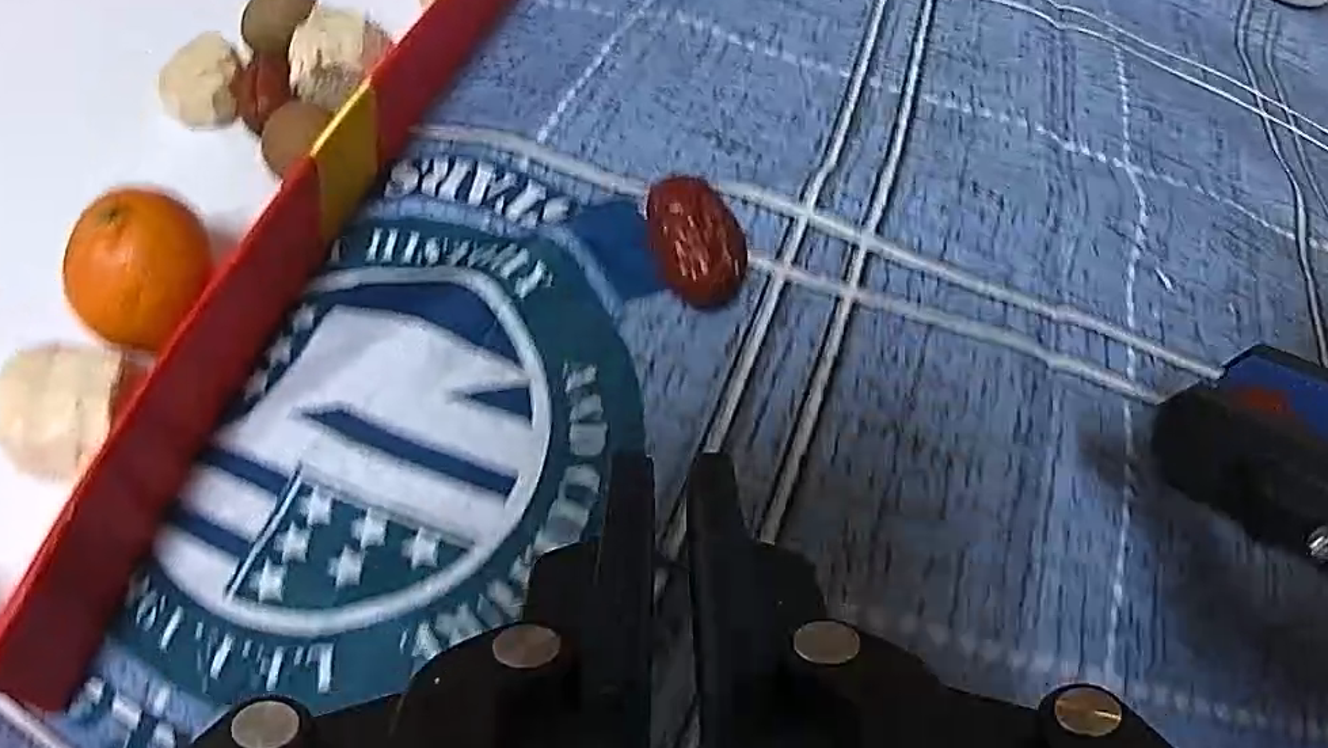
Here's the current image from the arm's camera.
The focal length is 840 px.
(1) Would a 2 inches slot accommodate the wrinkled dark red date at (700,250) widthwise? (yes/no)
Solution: yes
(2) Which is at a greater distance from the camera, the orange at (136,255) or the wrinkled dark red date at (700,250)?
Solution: wrinkled dark red date
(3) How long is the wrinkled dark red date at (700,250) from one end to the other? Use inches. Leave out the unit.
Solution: 1.2
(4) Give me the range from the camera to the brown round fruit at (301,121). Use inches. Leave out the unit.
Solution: 7.0
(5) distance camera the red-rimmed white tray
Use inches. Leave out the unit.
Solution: 8.1
